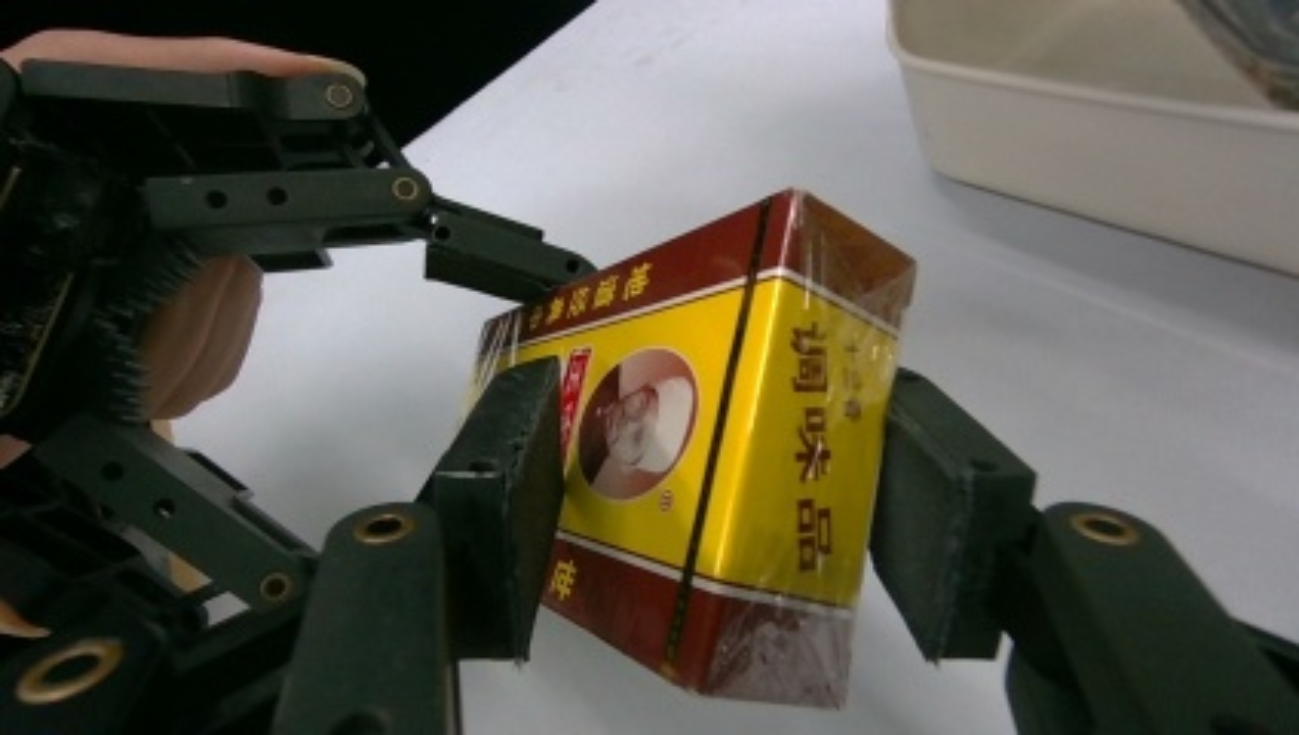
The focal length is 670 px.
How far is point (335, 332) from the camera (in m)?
0.325
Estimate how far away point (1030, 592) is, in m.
0.066
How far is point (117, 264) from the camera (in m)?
0.116
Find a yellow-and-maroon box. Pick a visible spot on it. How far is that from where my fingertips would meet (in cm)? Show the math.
Where the fingertips would meet: pixel (700, 417), depth: about 11.2 cm
Yellow-and-maroon box: pixel (724, 341), depth: about 8.9 cm
Ahead = object depth - fingertip depth = 8.9 - 11.2 = -2.3 cm
Right of the fingertips: about 0.1 cm
Down from the fingertips: about -1.2 cm
Straight-line distance = sqrt(ahead^2 + right^2 + down^2) = sqrt((-2.3)^2 + 0.1^2 + (-1.2)^2) = 2.6 cm
